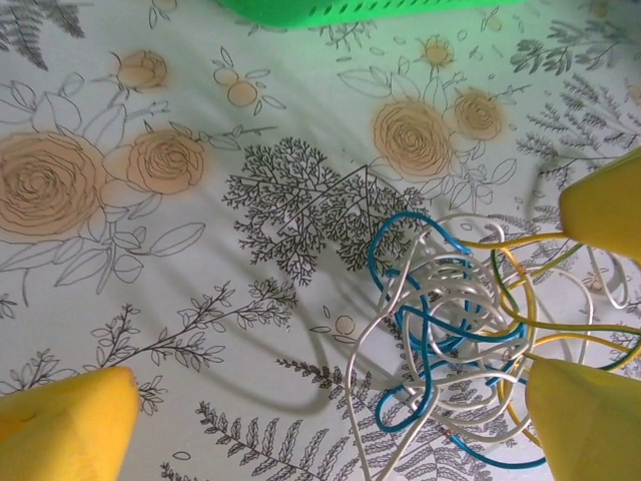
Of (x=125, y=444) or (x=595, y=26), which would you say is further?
(x=595, y=26)

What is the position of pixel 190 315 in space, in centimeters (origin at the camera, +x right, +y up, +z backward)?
(-4.5, -2.5, -13.2)

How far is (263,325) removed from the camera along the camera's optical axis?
0.453 ft

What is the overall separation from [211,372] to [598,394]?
10.7cm

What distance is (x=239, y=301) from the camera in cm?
13.8

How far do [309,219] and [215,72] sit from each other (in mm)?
73

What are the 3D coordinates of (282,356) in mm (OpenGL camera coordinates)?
(-14, -40, -137)

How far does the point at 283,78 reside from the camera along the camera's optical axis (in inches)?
6.62

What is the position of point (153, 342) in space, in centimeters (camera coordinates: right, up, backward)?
(-5.6, -3.3, -12.7)

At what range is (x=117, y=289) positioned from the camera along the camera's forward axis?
129 mm

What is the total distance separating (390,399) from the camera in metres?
0.143

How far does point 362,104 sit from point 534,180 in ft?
0.306

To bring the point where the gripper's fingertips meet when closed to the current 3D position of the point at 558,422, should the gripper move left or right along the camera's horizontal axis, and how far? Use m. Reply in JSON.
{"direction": "right", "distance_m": 0.048}

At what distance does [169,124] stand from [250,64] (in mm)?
45

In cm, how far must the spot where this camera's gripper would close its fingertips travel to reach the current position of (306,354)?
4.7

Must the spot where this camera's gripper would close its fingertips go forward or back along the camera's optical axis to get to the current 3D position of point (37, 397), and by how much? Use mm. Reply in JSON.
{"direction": "back", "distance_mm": 17}

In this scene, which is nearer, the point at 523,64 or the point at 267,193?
the point at 267,193

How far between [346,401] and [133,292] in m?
0.082

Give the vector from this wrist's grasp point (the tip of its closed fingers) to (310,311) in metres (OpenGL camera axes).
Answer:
(-0.007, 0.009, -0.050)

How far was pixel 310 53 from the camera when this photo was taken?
176 millimetres

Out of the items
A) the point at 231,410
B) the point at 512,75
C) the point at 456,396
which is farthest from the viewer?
the point at 512,75

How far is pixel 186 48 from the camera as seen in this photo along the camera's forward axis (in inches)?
6.28

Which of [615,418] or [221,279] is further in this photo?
[221,279]

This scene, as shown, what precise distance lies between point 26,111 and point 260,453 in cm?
14.3

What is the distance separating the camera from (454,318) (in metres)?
0.155

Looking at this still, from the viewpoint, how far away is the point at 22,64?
14.0cm

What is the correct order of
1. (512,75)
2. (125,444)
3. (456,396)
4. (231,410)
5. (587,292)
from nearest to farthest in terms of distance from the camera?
(125,444) < (231,410) < (456,396) < (587,292) < (512,75)
